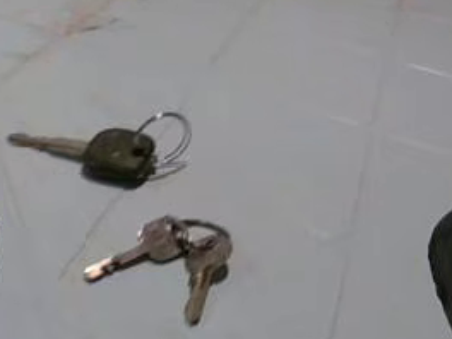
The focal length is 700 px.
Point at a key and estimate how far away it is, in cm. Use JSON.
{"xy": [161, 238], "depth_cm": 30.1}
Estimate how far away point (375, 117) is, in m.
0.42
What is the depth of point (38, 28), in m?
0.49
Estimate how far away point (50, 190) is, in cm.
33.2
